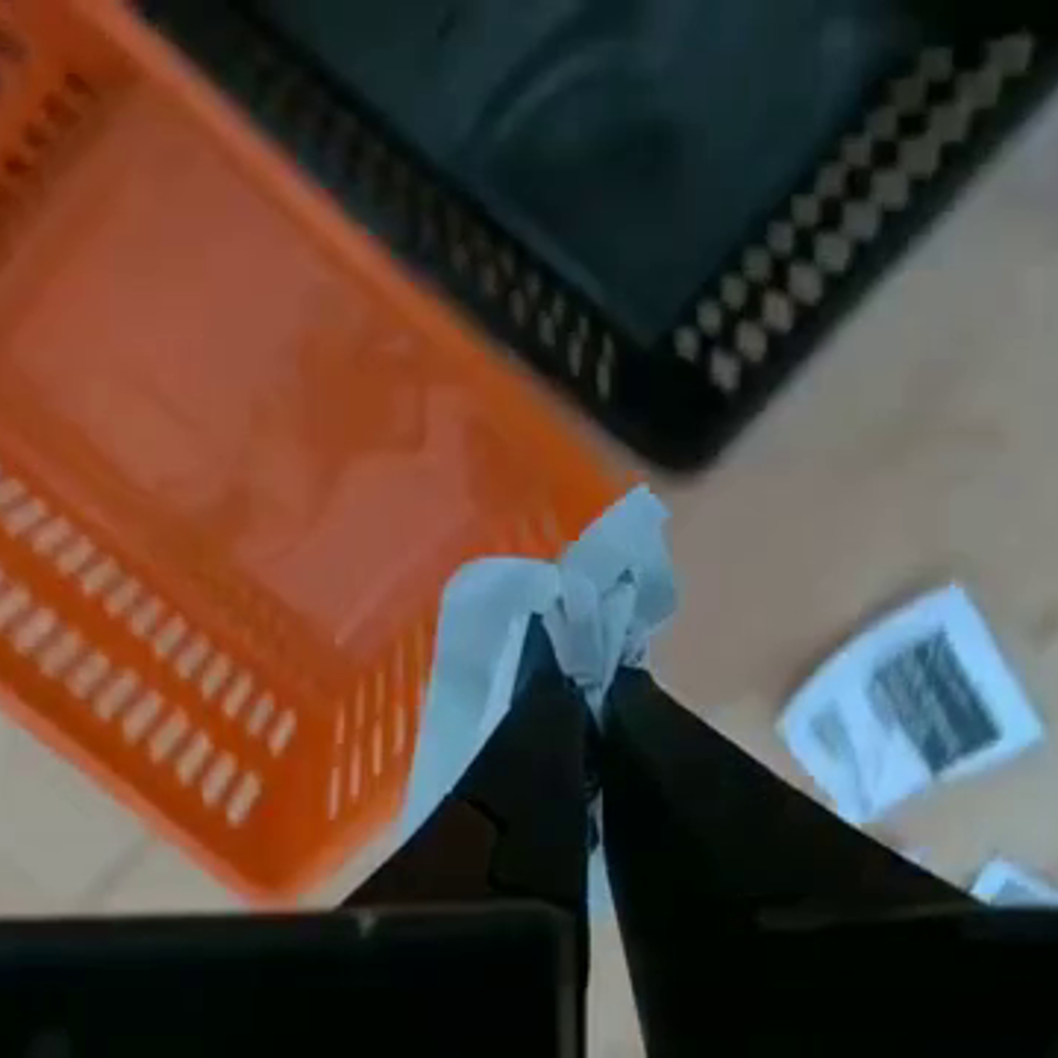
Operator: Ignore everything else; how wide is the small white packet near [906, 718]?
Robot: 5.4 cm
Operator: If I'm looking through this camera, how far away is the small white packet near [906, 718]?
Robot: 23.5 cm
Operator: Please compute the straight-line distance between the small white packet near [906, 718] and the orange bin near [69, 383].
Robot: 21.6 cm
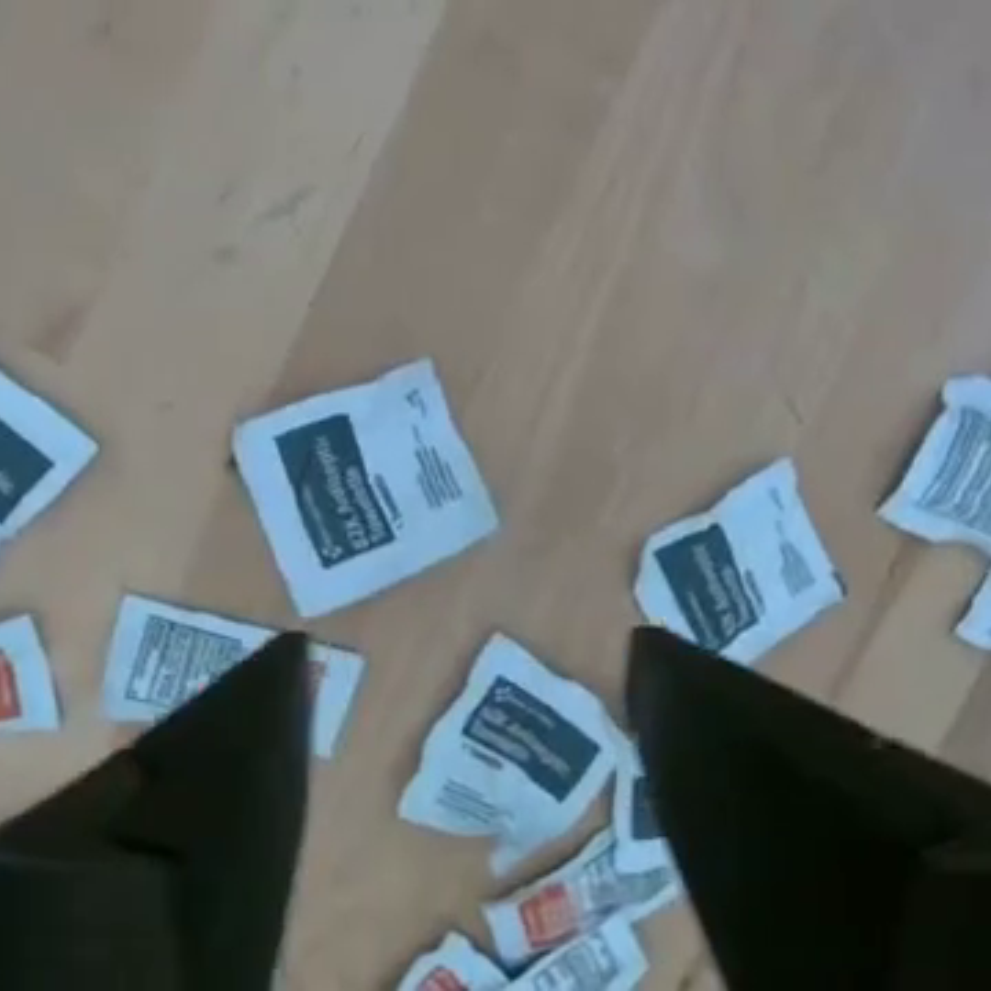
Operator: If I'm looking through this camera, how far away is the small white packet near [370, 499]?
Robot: 22.6 cm
